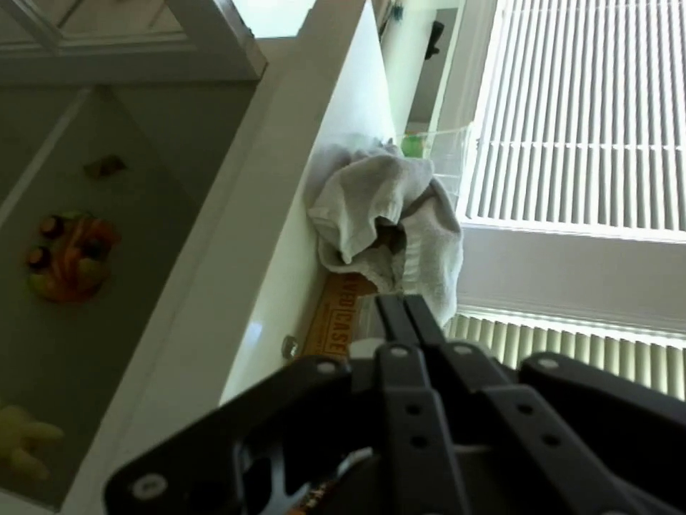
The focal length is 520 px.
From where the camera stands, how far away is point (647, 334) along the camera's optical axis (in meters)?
0.76

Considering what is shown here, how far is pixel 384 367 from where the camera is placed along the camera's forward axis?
0.12 m

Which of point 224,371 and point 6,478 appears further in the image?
point 6,478

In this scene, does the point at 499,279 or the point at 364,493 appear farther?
the point at 499,279

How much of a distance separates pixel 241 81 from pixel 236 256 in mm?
302

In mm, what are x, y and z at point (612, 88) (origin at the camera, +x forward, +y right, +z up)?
(1029, 507, 319)

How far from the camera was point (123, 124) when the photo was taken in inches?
29.87

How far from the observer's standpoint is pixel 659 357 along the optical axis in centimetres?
75.9

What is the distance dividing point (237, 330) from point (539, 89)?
0.91m

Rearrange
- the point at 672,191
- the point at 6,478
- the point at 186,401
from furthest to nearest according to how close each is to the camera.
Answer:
the point at 672,191 → the point at 6,478 → the point at 186,401

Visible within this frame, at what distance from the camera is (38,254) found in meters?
0.63

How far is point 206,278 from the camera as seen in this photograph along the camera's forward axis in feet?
1.36

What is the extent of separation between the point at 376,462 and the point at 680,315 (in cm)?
81.2

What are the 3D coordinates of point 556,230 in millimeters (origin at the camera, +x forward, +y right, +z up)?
(890, 350, 44)

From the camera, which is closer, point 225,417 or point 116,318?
point 225,417

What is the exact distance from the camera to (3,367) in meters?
0.61

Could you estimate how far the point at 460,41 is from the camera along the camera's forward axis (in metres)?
1.13

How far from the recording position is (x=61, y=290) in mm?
630

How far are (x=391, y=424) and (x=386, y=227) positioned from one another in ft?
1.48

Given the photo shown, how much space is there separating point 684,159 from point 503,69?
1.247 feet

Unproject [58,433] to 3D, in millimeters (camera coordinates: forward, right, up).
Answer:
(548, -308, -190)

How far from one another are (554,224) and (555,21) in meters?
0.52

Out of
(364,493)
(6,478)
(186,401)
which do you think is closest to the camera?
(364,493)
